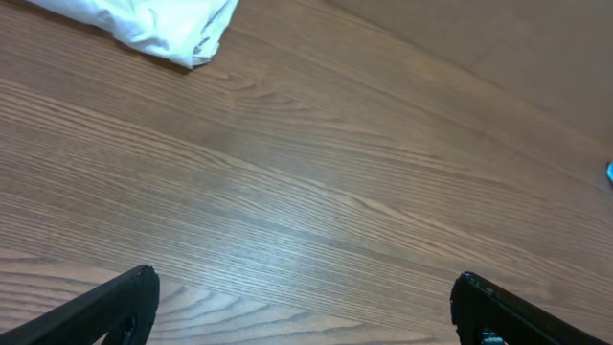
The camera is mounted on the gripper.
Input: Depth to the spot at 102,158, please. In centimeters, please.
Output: Its depth is about 33.9cm.
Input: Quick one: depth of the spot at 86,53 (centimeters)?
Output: Estimated at 37.8cm.
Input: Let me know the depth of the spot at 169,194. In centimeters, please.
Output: Maybe 35.1cm.
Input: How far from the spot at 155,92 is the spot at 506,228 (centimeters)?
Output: That's roughly 58.6cm.
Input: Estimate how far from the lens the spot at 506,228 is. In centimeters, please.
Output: Around 53.1cm.
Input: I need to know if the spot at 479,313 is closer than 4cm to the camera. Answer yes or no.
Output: no
